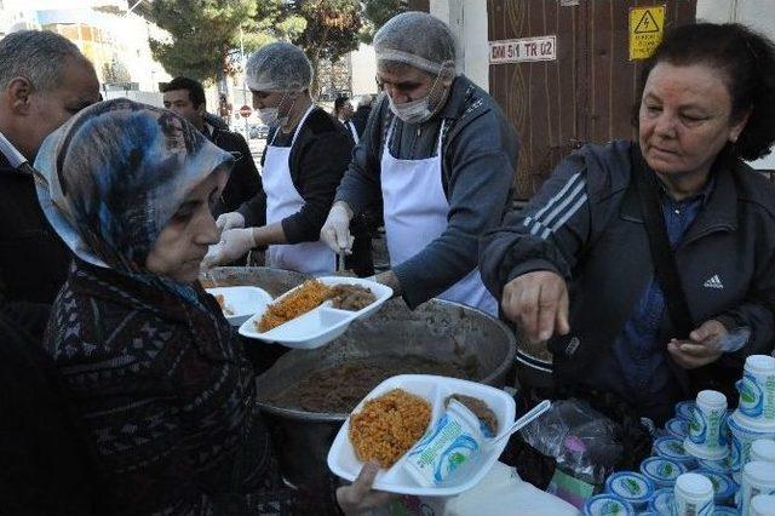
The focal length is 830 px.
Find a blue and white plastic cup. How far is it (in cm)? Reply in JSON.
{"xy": [446, 446], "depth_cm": 116.5}
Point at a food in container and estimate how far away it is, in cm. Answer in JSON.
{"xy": [389, 426], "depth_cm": 123.7}
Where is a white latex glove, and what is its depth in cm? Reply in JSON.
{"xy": [229, 247], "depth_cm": 210.2}
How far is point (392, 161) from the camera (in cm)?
189.4
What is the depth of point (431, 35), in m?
1.775
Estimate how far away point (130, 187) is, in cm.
105.0
